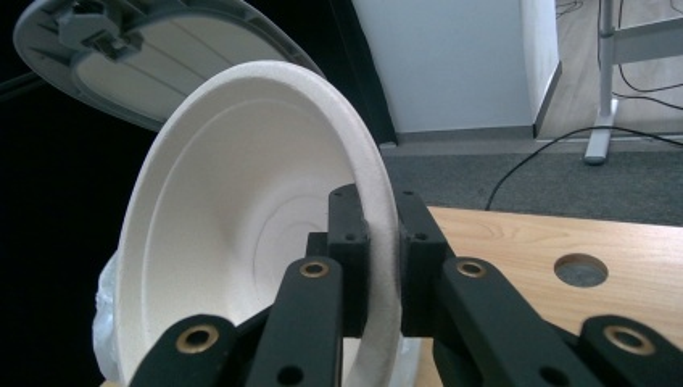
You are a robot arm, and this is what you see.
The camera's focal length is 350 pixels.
The straight-line distance between the bowl @ column 240, row 234 and point column 287, row 310 is 0.16m.
A string stretched from point column 459, row 244 to point column 492, row 54 would measure 1.38m.
The distance from the camera to the bowl @ column 240, row 234 comes out to 0.22m.
The estimated depth of point column 480, row 255 from the camera is 0.45m.
The distance from the camera to point column 537, row 176 comes out to 1.45m.
Looking through the camera, point column 298, row 149 is about 0.19m away.
